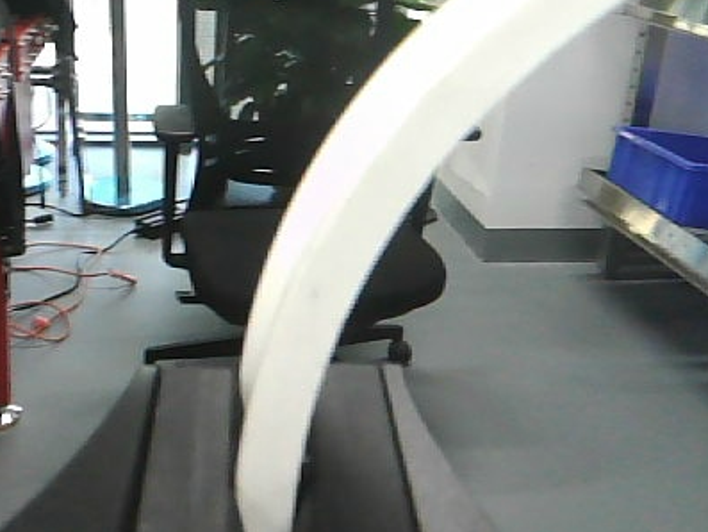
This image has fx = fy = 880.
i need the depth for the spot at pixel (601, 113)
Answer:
Roughly 2.51 meters
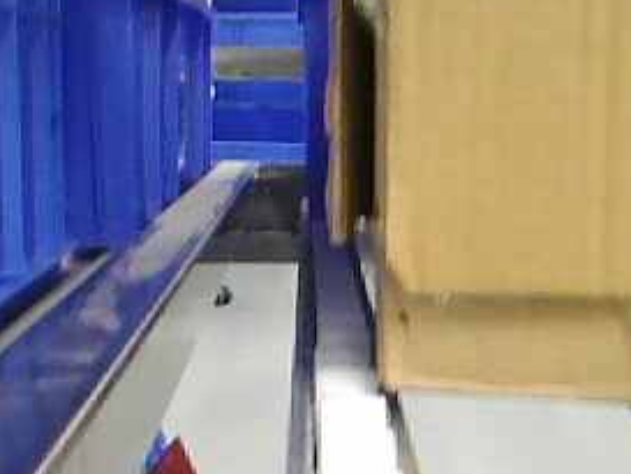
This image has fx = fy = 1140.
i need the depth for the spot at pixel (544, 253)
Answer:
Roughly 0.36 meters
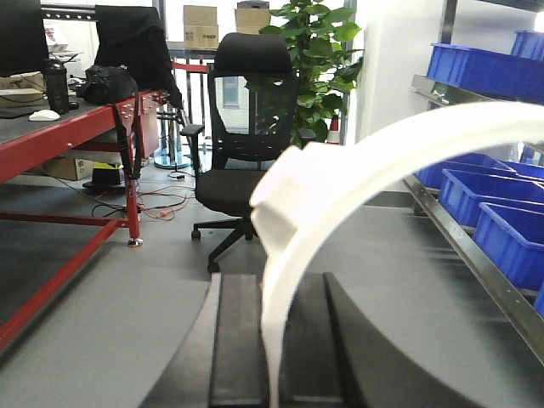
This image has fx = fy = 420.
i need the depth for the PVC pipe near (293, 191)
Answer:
Roughly 0.09 meters
